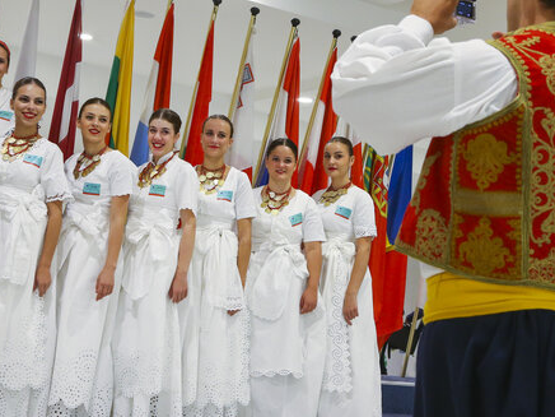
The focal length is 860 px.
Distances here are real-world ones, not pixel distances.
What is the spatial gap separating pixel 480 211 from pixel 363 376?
3471 millimetres

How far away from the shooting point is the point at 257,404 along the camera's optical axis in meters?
4.39

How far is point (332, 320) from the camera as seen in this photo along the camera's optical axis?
4664mm

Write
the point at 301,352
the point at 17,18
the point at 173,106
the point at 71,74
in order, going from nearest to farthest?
the point at 301,352
the point at 71,74
the point at 17,18
the point at 173,106

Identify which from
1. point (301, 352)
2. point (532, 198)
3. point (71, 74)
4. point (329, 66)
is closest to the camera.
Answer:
point (532, 198)

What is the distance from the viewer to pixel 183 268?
4121 mm

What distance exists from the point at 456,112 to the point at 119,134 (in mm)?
4602

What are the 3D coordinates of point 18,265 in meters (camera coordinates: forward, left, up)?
(3.70, 1.12, -0.25)

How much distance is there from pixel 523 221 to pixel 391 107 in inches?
10.2

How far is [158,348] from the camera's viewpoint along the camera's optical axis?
4.00 m

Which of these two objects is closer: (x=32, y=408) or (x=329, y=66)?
(x=32, y=408)

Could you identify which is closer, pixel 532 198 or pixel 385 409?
pixel 532 198

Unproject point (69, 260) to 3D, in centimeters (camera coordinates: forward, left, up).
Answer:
(394, 95, -24)

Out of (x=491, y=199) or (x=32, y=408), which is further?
(x=32, y=408)

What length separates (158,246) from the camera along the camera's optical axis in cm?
411

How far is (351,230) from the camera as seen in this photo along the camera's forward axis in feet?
15.9

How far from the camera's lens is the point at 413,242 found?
4.51 feet

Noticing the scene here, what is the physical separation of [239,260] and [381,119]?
3223 millimetres

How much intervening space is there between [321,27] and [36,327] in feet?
14.0

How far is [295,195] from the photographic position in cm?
476

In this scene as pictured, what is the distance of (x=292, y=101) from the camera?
6.45 m

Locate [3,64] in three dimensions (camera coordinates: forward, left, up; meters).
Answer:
(4.29, 1.38, 0.72)

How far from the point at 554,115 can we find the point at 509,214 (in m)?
0.16
